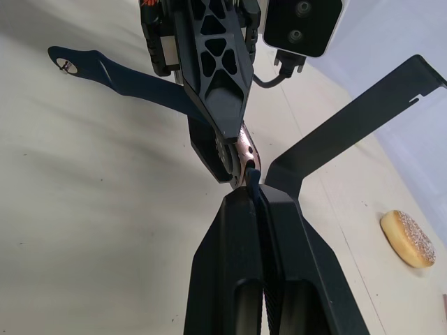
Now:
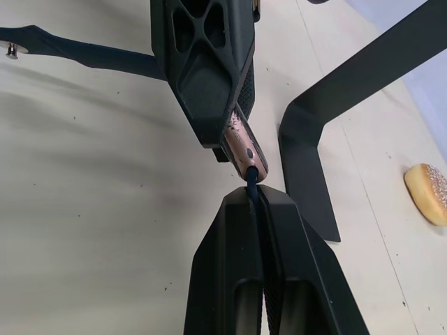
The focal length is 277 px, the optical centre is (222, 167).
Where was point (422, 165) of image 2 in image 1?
[394, 212]
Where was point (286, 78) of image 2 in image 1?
[269, 140]
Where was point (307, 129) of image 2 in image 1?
[288, 183]
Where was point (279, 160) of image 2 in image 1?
hidden
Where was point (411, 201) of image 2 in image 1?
[388, 245]
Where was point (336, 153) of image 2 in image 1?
[315, 203]
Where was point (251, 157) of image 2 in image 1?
moved
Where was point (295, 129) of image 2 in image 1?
[278, 183]
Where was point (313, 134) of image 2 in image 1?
[294, 187]
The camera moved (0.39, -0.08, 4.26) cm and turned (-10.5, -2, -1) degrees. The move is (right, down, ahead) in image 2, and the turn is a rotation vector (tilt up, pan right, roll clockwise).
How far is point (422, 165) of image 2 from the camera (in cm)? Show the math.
Match in image 1: (394, 212)
Lens distortion: small
Without the rotation = (394, 212) rotated by (10.5, 2, 1) degrees = (405, 164)
Disparity in x = 405 - 422 = -17 px
Pixels from centre = 405 - 222 = 183 px
Depth = (focal length * move right - pixels from centre * move ahead) / disparity = (277 * 0.39 - 183 * 4.26) / (-17) = (108.03 - 779.58) / (-17) = -671.55 / (-17) = 39.5 cm
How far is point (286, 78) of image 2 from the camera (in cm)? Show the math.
Match in image 1: (269, 140)
Lens distortion: small
Without the rotation = (269, 140) rotated by (10.5, 2, 1) degrees = (282, 88)
Disparity in y = 88 - 78 = 10 px
Pixels from centre = 88 - 167 = -79 px
Depth = (focal length * move down - pixels from centre * move ahead) / disparity = (277 * (-0.08) - (-79) * 4.26) / 10 = (-22.16 - (-336.54)) / 10 = 314.38 / 10 = 31.4 cm
